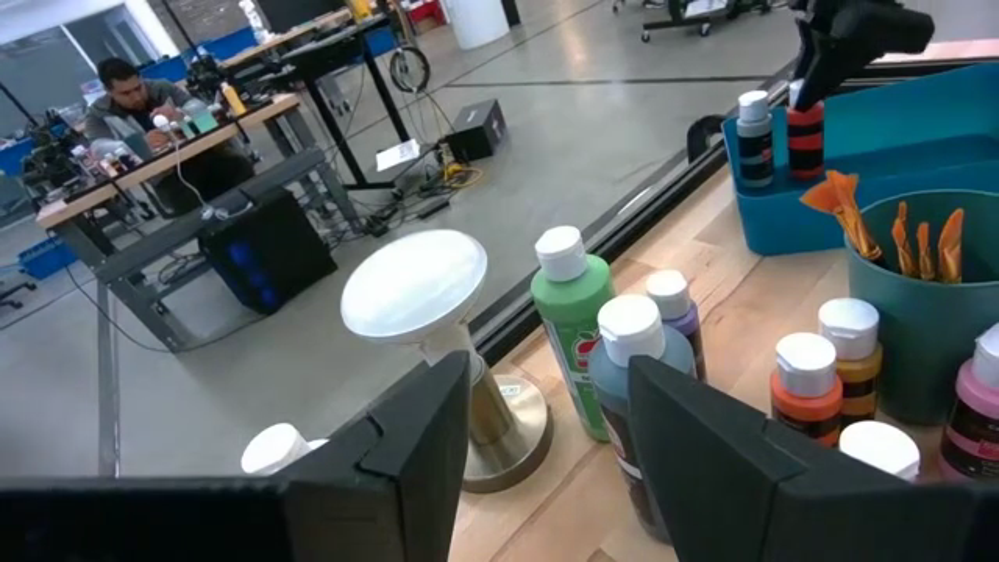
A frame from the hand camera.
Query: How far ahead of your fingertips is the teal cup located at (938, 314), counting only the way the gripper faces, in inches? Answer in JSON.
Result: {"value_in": 5.1}
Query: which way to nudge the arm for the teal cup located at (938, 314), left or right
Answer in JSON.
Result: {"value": "right"}
